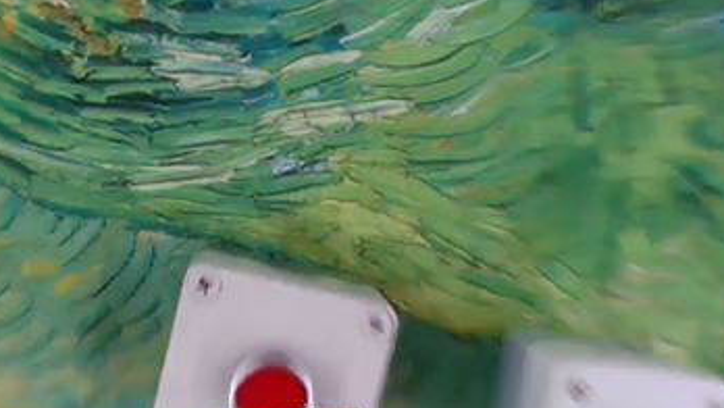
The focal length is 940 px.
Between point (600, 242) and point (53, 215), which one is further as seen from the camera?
point (600, 242)

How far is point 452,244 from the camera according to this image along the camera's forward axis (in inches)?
15.82

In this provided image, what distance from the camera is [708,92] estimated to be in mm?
408

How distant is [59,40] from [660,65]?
0.821 feet

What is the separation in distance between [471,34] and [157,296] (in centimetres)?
17.1

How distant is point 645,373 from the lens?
0.340m

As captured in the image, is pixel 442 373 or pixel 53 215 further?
pixel 442 373

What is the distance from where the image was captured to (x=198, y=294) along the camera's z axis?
0.311 meters

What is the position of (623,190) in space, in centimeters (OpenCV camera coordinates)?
(11.0, -0.6, 40.8)

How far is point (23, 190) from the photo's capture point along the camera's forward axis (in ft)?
1.242

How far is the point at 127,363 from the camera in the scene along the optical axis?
0.389 metres

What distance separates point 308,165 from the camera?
392 mm

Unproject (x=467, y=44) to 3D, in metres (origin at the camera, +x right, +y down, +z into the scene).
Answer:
(0.044, -0.066, 0.395)

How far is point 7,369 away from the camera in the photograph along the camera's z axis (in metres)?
0.384

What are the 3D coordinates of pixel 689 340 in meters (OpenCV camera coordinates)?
(0.140, 0.058, 0.417)

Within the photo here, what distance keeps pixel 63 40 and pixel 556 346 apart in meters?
0.230

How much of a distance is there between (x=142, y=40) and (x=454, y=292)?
0.168 m

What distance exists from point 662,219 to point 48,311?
10.30 inches

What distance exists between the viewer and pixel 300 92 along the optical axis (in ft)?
1.277

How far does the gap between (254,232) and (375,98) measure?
7.5cm
